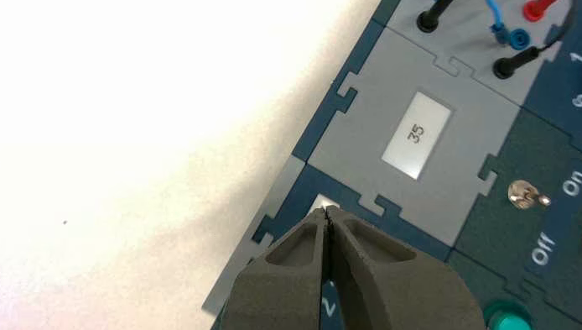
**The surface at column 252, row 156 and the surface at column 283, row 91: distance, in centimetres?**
4.3 centimetres

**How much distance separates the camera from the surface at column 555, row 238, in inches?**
8.4 inches

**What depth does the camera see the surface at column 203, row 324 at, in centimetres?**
20.1 centimetres

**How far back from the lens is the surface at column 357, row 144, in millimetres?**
214 millimetres

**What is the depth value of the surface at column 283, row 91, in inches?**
8.6 inches

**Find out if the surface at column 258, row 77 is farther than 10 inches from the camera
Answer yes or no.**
no

